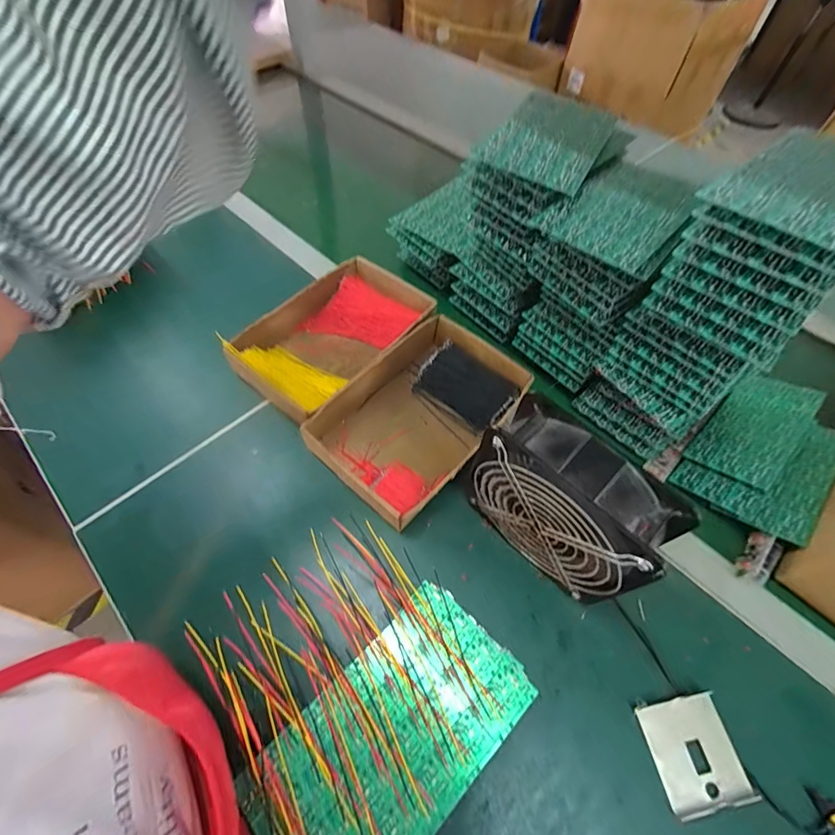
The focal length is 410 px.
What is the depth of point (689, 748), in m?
0.311
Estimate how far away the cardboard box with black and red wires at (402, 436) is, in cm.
45.4
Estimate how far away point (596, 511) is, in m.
0.318
